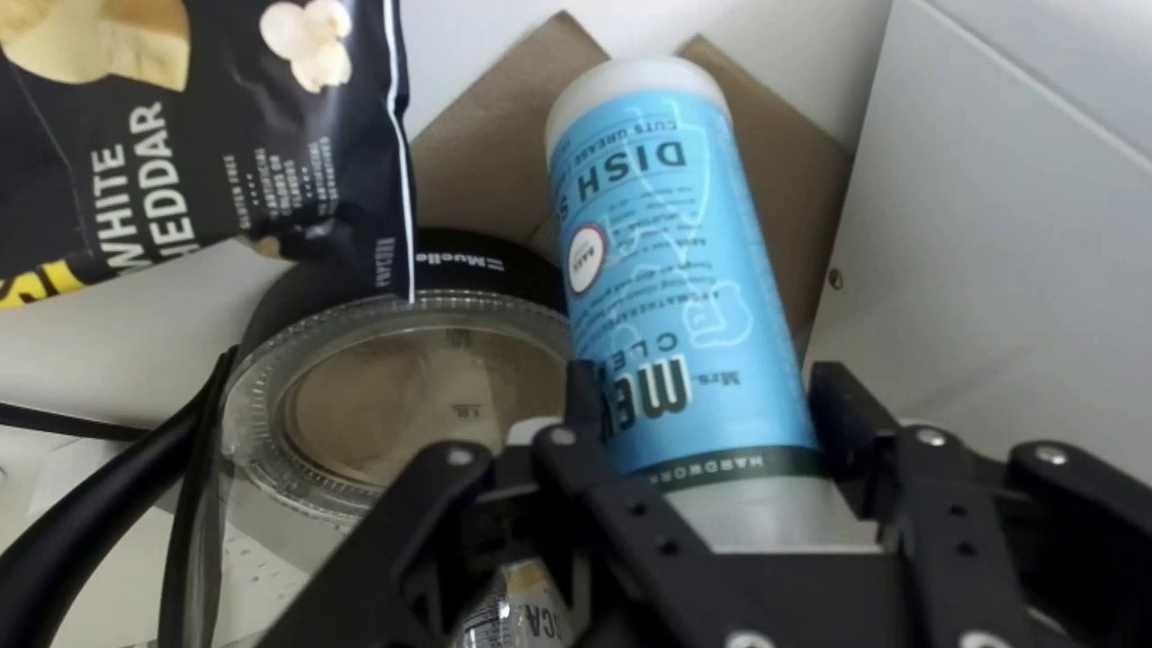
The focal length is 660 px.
**Question:** Is the blue label more than 20 millimeters wide, edge to edge?
**Answer:** Yep

